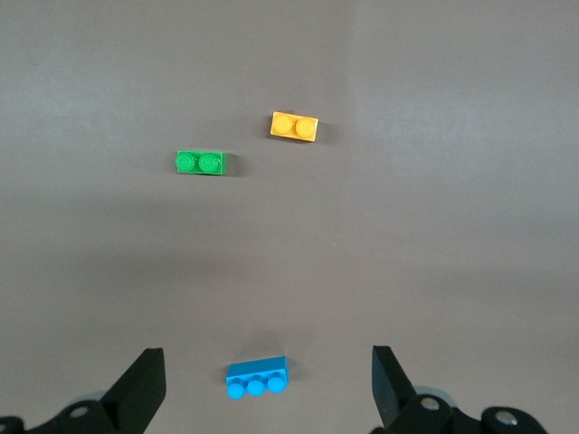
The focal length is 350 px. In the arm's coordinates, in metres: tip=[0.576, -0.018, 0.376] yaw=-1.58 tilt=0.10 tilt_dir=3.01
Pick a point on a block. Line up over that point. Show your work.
Block: at (254, 377)
Going straight down, the gripper lands at: (288, 216)
Gap right in the picture ≈ -0.059 m
Gap up in the picture ≈ -0.253 m
Picture right, in the arm's axes = (cos(yaw), sin(yaw)) = (cos(-1.58), sin(-1.58)) = (-0.009, -1.000)
Picture up, in the arm's axes = (-sin(yaw), cos(yaw)) = (1.000, -0.009)
Move = gap right × picture right + gap up × picture up = -0.059 × (-0.009, -1.000) + (-0.253) × (1.000, -0.009) = (-0.252, 0.061) m
Target = tip + move = (0.576, -0.018) + (-0.252, 0.061) = (0.324, 0.043) m
Length of the move = √((-0.252)² + 0.061²) = 0.259 m
Lined up before the move (within 0.02 m)? 0.259 ≥ 0.02, so no
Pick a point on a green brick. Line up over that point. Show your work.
Green brick: at (190, 162)
Going straight down, the gripper lands at: (288, 216)
Gap right in the picture ≈ -0.133 m
Gap up in the picture ≈ 0.085 m
Picture right, in the arm's axes = (cos(yaw), sin(yaw)) = (cos(-1.58), sin(-1.58)) = (-0.009, -1.000)
Picture up, in the arm's axes = (-sin(yaw), cos(yaw)) = (1.000, -0.009)
Move = gap right × picture right + gap up × picture up = -0.133 × (-0.009, -1.000) + 0.085 × (1.000, -0.009) = (0.086, 0.132) m
Target = tip + move = (0.576, -0.018) + (0.086, 0.132) = (0.662, 0.114) m
Length of the move = √(0.086² + 0.132²) = 0.158 m
Lined up before the move (within 0.02 m)? 0.158 ≥ 0.02, so no
